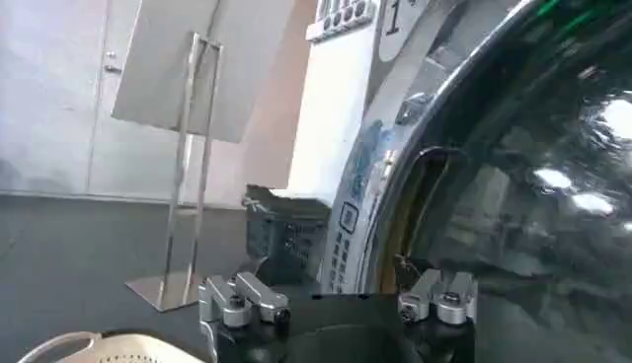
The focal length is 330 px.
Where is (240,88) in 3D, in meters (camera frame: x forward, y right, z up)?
(1.479, -0.360, 0.451)

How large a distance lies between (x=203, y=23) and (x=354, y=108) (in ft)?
2.572

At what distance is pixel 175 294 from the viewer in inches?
51.99

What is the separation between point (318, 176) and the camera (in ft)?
6.125

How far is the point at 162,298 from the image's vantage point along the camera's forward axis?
1263 millimetres

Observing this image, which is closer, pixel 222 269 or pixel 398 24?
pixel 398 24

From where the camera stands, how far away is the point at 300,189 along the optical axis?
79.11 inches

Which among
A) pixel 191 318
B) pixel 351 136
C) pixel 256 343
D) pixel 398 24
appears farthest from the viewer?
pixel 351 136

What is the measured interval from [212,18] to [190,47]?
0.486 ft

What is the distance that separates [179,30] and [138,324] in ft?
3.448

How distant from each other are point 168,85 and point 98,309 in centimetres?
84.9

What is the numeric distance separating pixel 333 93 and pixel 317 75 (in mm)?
248

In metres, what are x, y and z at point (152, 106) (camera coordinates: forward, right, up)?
(1.241, -0.638, 0.313)

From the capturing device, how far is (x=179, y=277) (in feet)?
4.824

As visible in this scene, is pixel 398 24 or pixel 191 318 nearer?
pixel 398 24

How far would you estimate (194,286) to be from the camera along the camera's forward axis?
1424mm

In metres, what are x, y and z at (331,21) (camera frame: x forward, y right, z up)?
(1.848, 0.065, 0.947)

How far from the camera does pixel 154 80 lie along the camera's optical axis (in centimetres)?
121.4

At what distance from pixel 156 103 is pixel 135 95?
0.076 meters

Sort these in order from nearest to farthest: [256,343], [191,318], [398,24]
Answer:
[256,343], [398,24], [191,318]

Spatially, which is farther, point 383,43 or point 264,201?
point 264,201

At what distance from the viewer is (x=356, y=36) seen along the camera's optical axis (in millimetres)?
1725

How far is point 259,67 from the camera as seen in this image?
1501mm
